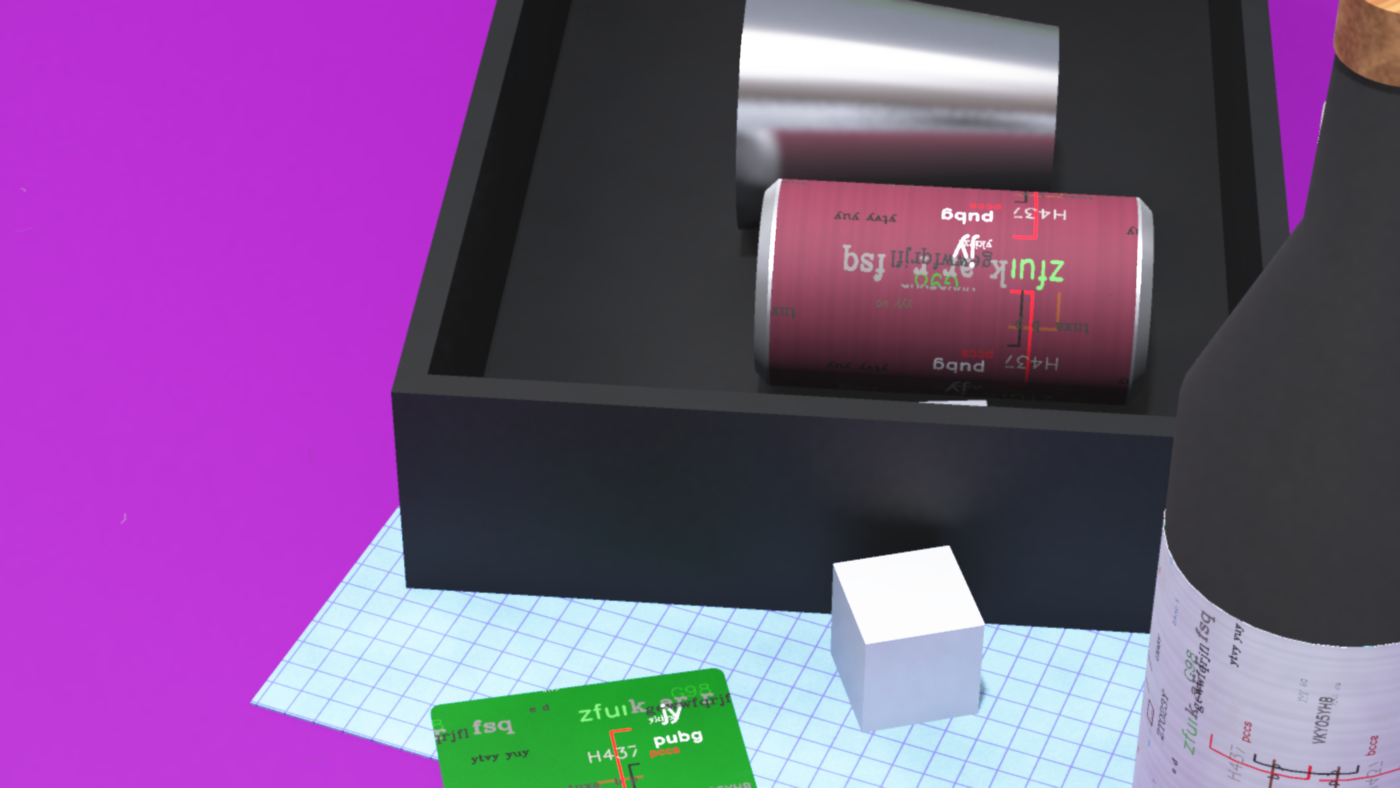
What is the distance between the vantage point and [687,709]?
0.91 m

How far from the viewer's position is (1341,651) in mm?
716

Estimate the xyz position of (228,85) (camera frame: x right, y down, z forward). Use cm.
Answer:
(-17.4, -11.4, 117.4)

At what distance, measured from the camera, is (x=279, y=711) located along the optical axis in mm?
914

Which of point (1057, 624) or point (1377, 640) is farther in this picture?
point (1057, 624)

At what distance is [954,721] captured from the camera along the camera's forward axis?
910 millimetres

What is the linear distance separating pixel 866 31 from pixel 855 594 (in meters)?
0.23

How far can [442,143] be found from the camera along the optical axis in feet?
3.75

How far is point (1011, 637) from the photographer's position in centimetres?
93.8

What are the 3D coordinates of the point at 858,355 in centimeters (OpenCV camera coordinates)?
(4.9, -1.2, 99.0)

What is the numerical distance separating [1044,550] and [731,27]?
0.34 m

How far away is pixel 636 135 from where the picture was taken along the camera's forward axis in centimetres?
114.2

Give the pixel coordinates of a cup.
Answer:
(892,98)

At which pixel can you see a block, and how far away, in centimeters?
(906,639), 88.8 centimeters

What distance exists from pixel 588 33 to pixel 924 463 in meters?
0.34

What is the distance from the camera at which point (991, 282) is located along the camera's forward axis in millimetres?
978

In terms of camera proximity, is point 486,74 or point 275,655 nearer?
point 275,655

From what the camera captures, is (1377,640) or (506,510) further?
(506,510)

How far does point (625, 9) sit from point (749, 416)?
34.5 centimetres
